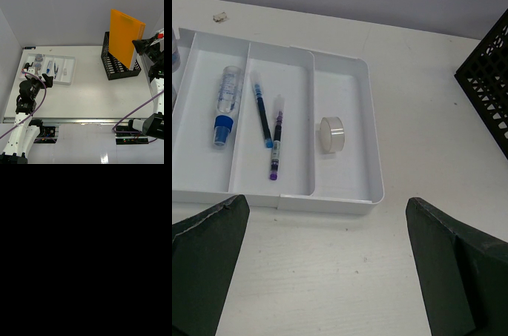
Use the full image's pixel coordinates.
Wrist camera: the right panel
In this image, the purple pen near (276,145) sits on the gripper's left.
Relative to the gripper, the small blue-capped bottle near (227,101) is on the left.
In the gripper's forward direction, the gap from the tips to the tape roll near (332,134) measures 8 inches.
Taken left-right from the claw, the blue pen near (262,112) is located 4 inches left.
